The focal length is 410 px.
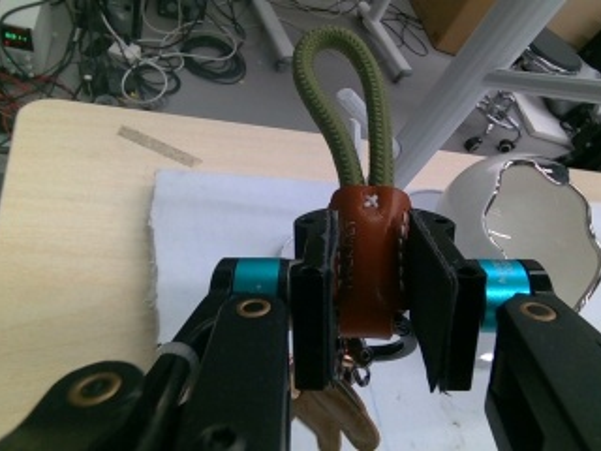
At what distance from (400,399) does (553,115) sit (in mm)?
2323

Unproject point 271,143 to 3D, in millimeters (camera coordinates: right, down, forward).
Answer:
(-27, -79, 400)

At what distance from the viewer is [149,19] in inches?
56.04

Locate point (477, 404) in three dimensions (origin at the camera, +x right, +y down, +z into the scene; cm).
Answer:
(13.3, 13.4, 29.4)

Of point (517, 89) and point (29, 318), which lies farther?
point (29, 318)

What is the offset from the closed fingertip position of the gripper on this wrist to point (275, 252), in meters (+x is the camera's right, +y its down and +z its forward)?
(-0.036, 0.013, 0.195)

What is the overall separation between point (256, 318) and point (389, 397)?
24.0 centimetres

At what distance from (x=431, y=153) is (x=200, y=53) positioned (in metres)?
1.405

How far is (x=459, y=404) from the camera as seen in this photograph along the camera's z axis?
0.948ft

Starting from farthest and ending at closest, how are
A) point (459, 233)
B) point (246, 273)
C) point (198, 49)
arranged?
point (198, 49)
point (459, 233)
point (246, 273)

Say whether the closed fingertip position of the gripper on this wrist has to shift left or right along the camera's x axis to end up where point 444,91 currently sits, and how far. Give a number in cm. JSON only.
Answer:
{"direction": "right", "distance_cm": 4.2}

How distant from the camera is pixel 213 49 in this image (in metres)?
1.459

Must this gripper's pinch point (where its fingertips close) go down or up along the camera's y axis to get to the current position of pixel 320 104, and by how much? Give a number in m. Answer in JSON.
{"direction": "up", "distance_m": 0.044}

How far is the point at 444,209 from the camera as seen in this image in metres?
0.301

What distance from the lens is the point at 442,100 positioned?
169 millimetres

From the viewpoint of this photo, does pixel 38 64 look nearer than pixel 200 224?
No

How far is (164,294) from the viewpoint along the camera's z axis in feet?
0.864

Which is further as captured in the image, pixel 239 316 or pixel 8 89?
pixel 8 89

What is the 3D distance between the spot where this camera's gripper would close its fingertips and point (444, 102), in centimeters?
9.3

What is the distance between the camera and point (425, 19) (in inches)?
88.44

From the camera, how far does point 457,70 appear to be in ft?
0.526

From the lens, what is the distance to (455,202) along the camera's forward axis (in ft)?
0.951

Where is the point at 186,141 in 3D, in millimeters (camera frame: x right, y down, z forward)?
(-98, -73, 364)

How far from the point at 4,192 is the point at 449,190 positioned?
1.022 feet

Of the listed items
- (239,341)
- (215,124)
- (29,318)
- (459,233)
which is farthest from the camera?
(215,124)

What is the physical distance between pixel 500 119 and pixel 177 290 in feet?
6.484

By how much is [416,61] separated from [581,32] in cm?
148.9
